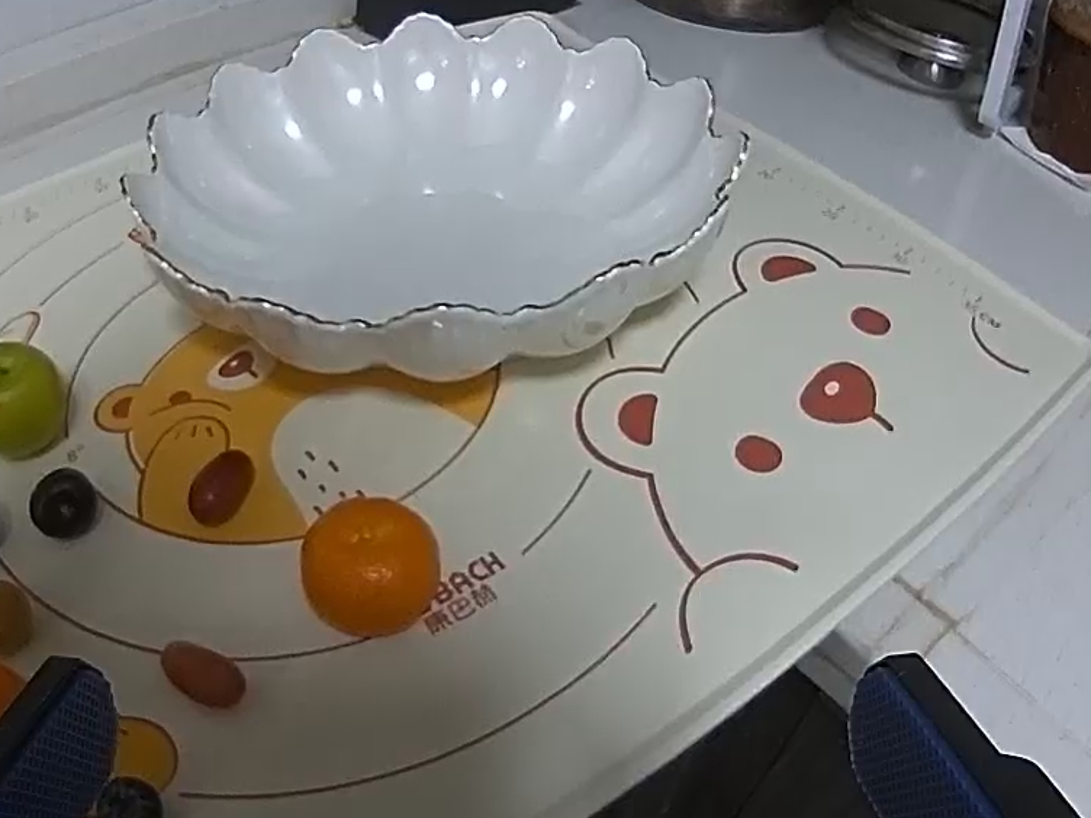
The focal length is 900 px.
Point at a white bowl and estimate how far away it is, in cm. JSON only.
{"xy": [440, 203], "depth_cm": 47.1}
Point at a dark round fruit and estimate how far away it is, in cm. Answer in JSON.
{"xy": [61, 505], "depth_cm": 30.9}
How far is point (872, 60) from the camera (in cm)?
64.1
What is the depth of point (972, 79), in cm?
61.3
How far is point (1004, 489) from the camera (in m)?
0.33
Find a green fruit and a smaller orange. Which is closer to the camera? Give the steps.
Green fruit: at (13, 387), depth ≈ 32.7 cm
Smaller orange: at (367, 557), depth ≈ 27.8 cm
Comparison: 27.8 < 32.7
Answer: smaller orange
